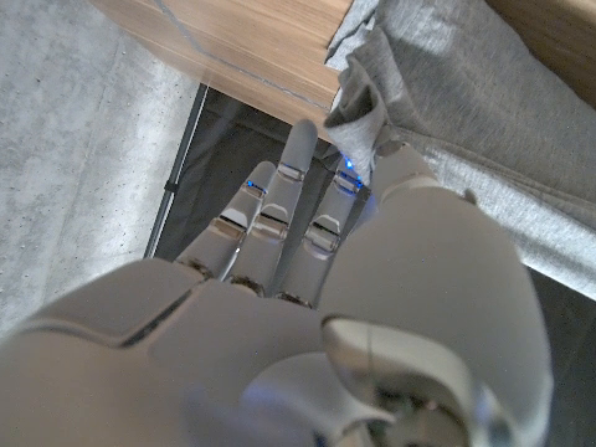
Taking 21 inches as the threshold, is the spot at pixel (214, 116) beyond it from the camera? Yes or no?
yes
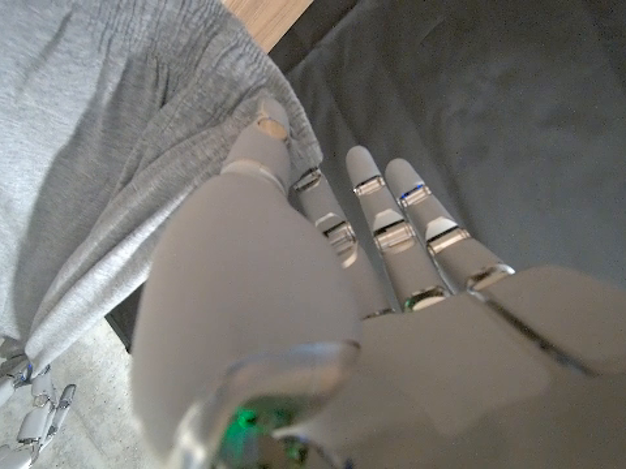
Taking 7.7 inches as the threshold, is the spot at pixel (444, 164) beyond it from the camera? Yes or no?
yes
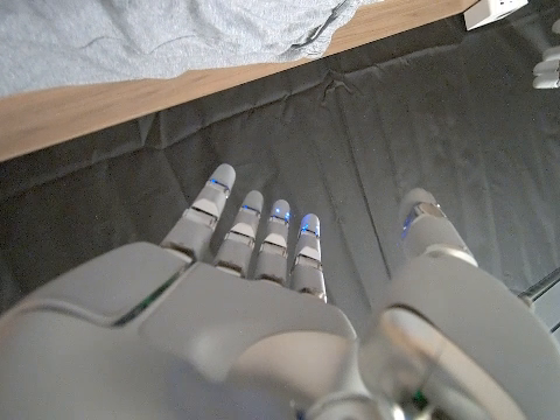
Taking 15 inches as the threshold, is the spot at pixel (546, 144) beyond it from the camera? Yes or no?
yes
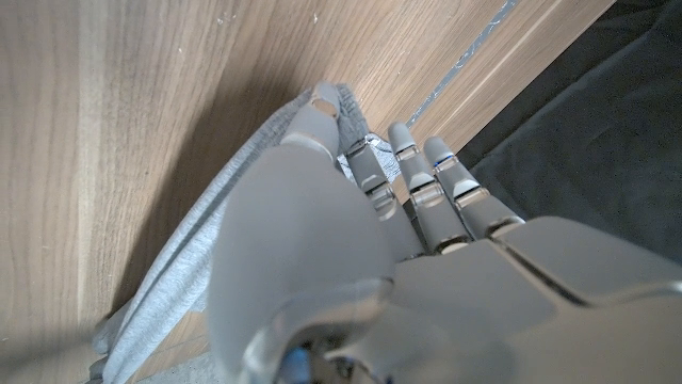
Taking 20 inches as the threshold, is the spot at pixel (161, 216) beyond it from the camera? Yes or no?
no
